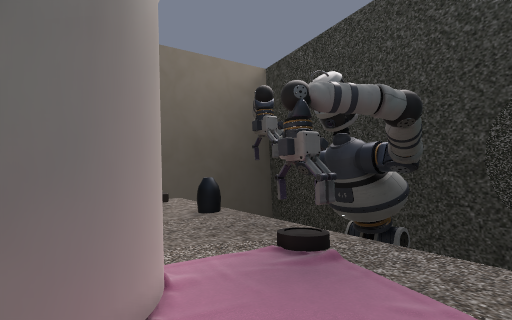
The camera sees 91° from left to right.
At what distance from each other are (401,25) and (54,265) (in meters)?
2.662

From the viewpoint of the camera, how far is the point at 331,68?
273.5 cm

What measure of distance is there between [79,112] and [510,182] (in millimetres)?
2225

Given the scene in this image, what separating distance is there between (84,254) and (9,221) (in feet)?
0.187

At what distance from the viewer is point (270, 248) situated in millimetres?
506

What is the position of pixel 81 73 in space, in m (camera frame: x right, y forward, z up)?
(-0.149, 0.214, 0.074)

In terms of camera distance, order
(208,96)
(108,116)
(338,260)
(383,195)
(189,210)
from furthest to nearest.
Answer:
(208,96)
(189,210)
(383,195)
(338,260)
(108,116)

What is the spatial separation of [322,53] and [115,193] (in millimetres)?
3016

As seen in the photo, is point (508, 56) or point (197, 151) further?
point (197, 151)

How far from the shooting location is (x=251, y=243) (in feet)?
1.876

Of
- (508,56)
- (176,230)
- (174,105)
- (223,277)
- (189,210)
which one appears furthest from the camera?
(174,105)

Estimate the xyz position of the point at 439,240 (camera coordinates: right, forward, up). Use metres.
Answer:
(1.394, 1.901, -0.611)

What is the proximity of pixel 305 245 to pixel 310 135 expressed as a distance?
0.710 ft

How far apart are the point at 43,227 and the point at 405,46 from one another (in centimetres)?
256.7

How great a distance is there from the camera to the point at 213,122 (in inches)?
127.84

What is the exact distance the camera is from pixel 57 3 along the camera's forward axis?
202 mm

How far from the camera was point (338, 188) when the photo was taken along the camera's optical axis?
1.007 meters

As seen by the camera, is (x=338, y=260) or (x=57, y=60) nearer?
(x=57, y=60)

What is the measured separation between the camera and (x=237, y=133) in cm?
343.2

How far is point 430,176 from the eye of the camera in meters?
1.946

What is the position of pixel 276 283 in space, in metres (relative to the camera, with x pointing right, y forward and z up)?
(0.029, 0.355, -0.175)

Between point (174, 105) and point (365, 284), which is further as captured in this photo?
point (174, 105)

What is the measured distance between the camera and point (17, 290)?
175 mm
